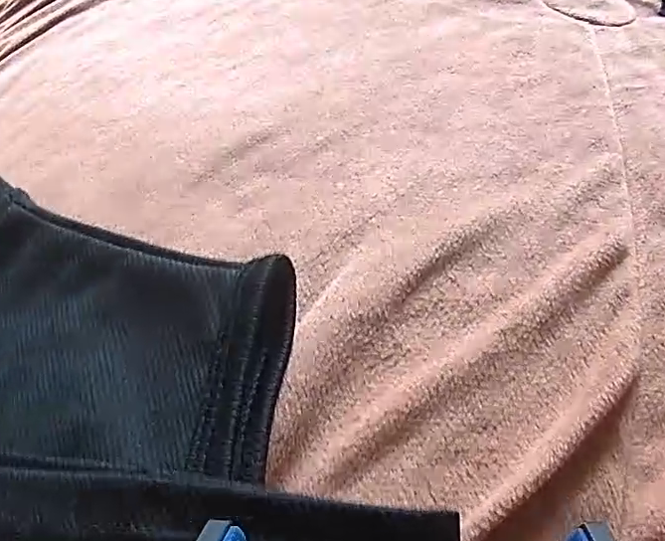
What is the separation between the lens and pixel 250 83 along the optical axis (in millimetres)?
275

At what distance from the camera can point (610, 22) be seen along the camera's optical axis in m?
0.304

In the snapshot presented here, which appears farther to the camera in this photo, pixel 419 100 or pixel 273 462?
pixel 419 100

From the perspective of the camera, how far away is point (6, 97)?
0.303m

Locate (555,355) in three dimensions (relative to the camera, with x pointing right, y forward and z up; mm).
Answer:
(64, 171, -24)

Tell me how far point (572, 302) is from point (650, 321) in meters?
0.026

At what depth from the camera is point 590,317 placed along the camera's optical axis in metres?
0.179

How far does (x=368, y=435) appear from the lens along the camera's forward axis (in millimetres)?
161

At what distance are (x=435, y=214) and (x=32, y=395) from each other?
0.145m

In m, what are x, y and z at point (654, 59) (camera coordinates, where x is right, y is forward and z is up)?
(0.161, 0.278, 0.116)

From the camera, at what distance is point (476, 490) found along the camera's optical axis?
0.482 ft

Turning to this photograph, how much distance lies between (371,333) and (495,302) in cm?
3.9

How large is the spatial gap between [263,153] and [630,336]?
6.03 inches

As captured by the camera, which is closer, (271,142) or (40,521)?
(40,521)

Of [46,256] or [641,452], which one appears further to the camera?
[46,256]

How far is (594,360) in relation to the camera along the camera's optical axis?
168 mm

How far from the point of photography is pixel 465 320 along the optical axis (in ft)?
0.598

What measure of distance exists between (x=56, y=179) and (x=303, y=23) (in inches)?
5.72

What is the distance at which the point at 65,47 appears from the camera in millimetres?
326

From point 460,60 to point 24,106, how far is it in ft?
0.729

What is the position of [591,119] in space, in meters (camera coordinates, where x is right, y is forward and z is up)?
(0.108, 0.244, 0.067)
